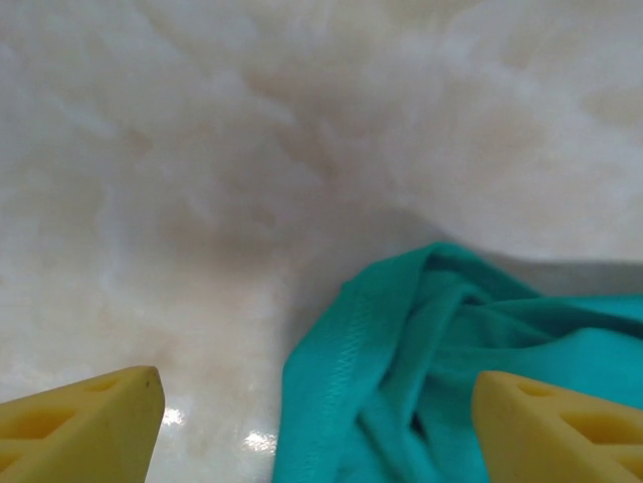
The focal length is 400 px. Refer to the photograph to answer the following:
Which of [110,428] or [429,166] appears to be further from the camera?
[429,166]

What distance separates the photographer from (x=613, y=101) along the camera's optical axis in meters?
0.149

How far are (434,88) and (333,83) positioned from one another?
0.038 m

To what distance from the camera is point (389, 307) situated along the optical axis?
13.6 cm

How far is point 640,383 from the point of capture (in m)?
0.125

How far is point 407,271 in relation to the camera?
5.44 inches

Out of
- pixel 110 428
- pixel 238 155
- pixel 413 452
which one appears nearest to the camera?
pixel 110 428

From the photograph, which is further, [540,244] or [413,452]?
[540,244]

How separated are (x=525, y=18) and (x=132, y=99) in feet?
0.496

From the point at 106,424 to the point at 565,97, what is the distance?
17.8 centimetres

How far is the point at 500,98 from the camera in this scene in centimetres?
14.8

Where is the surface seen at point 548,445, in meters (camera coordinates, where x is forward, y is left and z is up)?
(0.066, -0.039, -0.034)

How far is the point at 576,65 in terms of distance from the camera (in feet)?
0.487

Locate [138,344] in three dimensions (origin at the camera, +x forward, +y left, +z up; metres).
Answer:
(0.149, 0.067, -0.038)

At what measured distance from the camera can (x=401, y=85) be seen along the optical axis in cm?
14.8

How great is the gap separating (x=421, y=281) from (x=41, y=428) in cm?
11.4

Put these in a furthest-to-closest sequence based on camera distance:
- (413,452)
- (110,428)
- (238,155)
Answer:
(238,155), (413,452), (110,428)

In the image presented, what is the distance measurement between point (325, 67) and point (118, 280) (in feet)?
0.365

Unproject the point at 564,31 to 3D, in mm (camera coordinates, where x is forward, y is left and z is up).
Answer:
(148, -94, 81)

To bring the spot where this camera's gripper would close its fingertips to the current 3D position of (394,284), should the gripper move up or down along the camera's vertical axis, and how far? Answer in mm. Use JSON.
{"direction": "up", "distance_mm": 21}

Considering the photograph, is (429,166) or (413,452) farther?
(429,166)

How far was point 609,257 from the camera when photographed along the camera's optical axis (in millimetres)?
151

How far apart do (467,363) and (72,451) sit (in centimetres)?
11.2

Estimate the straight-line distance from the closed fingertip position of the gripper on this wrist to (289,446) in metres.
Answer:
0.056

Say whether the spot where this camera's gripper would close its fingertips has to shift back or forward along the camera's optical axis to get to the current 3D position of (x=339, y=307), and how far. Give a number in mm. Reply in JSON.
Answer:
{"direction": "forward", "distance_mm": 46}

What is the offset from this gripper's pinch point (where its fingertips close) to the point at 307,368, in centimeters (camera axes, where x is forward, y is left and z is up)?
(4.4, 0.3, -0.9)

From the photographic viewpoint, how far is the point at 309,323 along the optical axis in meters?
0.150
